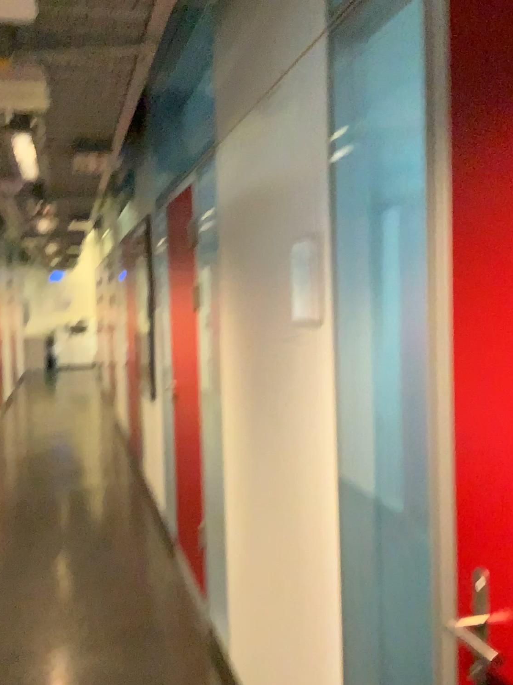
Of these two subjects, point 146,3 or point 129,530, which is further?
point 129,530

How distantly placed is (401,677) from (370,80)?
1341mm

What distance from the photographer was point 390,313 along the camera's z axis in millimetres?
1661

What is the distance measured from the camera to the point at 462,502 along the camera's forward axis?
117 centimetres

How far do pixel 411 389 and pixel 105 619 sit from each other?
2.48 m

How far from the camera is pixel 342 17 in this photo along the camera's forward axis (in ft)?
5.30

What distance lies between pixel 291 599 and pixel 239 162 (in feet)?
4.74

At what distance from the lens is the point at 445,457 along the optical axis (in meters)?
1.21

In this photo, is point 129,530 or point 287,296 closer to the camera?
point 287,296

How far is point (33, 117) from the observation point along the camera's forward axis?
2812 mm

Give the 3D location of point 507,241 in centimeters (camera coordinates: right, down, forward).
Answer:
(35, -14, 101)

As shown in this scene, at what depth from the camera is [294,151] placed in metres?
1.93

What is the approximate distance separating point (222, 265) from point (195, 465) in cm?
133

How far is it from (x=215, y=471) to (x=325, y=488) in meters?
1.45

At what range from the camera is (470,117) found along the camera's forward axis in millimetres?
1097

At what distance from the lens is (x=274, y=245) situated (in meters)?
2.14

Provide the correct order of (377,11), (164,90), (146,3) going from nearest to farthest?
(377,11) → (146,3) → (164,90)

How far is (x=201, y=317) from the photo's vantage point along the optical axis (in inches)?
135

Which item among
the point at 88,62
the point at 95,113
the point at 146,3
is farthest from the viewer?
the point at 95,113

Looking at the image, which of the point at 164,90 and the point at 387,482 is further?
the point at 164,90

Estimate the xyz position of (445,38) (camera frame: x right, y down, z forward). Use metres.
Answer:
(0.30, -0.48, 1.15)

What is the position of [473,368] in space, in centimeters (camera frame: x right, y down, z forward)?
(33, 4, 113)

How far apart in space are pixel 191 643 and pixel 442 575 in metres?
2.29
